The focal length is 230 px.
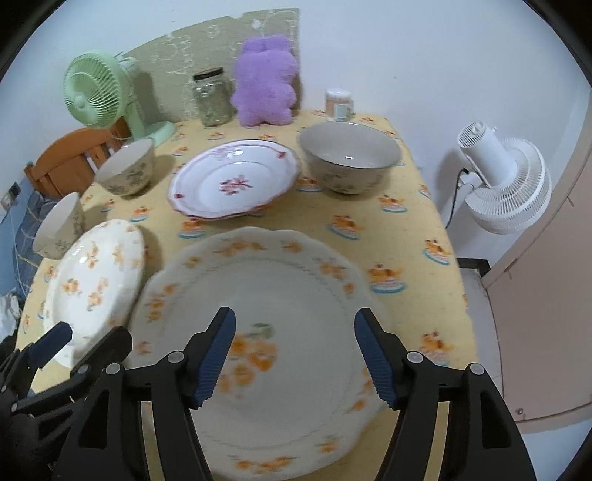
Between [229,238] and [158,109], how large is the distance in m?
0.583

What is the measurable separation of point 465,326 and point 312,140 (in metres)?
0.285

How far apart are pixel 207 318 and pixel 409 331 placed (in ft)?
0.607

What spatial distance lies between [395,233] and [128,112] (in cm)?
62.0

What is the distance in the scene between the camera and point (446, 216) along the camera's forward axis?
529 mm

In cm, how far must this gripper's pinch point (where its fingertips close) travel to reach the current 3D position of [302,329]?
5.5

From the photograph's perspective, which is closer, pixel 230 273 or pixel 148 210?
pixel 230 273

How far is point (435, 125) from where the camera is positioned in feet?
1.515

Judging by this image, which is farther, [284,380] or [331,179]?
[331,179]

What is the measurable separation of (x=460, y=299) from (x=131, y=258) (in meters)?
0.359

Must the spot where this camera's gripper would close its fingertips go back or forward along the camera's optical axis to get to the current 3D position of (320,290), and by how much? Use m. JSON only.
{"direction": "forward", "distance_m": 0.063}

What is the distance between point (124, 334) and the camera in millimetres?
106

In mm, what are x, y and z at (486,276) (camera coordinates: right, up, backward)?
(1054, -124, -913)

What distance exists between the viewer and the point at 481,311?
0.859 meters

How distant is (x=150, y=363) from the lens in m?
0.149

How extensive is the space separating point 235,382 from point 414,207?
29.1cm

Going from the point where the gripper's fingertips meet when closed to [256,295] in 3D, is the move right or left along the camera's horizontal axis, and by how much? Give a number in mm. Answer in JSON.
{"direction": "left", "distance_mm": 35}

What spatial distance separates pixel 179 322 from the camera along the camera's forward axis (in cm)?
18.3

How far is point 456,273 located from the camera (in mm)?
214

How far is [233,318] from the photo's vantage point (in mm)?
112

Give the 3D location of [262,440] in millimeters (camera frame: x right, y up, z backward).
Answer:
(-24, -142, -129)

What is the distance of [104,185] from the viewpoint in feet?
0.826

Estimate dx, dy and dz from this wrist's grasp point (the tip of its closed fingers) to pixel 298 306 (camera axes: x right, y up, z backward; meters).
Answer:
(0.003, -0.008, -0.062)

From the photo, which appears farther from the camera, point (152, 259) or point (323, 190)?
point (323, 190)

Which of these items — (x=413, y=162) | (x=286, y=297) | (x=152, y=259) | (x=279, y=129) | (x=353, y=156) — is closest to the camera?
(x=286, y=297)

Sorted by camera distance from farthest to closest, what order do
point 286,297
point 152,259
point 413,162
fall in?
1. point 413,162
2. point 152,259
3. point 286,297

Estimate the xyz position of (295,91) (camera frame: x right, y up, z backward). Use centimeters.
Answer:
(0.4, 39.3, -45.1)
